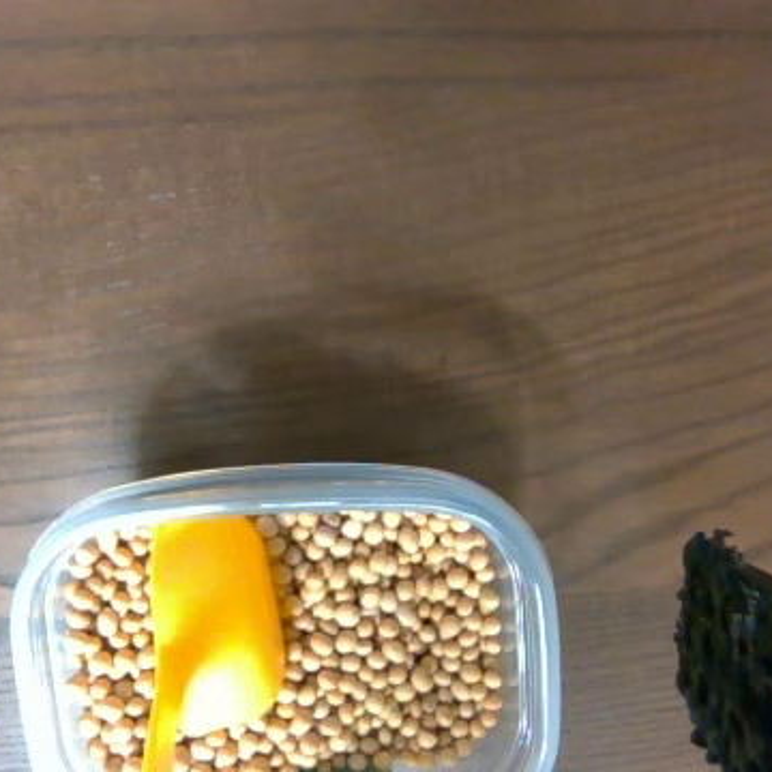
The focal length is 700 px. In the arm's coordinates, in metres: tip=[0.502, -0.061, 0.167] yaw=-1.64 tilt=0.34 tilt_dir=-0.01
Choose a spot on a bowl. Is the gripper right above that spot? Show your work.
Bowl: pixel (239, 492)
Where the gripper would land: (317, 471)
Offset right in the image ~ -0.023 m
Offset up in the image ~ -0.006 m
Image right, in the arm's axes = (cos(yaw), sin(yaw)) = (cos(-1.64), sin(-1.64)) = (-0.069, -0.998)
Image up, in the arm's axes = (-sin(yaw), cos(yaw)) = (0.998, -0.069)
Move = offset right * image right + offset up * image up = -0.023 * (-0.069, -0.998) + (-0.006) * (0.998, -0.069) = (-0.004, 0.023) m
New position = tip + move = (0.502, -0.061) + (-0.004, 0.023) = (0.498, -0.038) m
Distance to move = sqrt((-0.004)**2 + 0.023**2) = 0.023 m
Lined up (within 0.02 m)? 0.023 >= 0.02, so no
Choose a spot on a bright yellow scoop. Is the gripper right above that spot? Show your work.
Bright yellow scoop: pixel (215, 614)
Where the gripper would land: (317, 471)
Offset right in the image ~ -0.028 m
Offset up in the image ~ -0.038 m
Image right, in the arm's axes = (cos(yaw), sin(yaw)) = (cos(-1.64), sin(-1.64)) = (-0.069, -0.998)
Image up, in the arm's axes = (-sin(yaw), cos(yaw)) = (0.998, -0.069)
Move = offset right * image right + offset up * image up = -0.028 * (-0.069, -0.998) + (-0.038) * (0.998, -0.069) = (-0.036, 0.031) m
New position = tip + move = (0.502, -0.061) + (-0.036, 0.031) = (0.466, -0.030) m
Distance to move = sqrt((-0.036)**2 + 0.031**2) = 0.048 m
Lined up (within 0.02 m)? 0.048 >= 0.02, so no
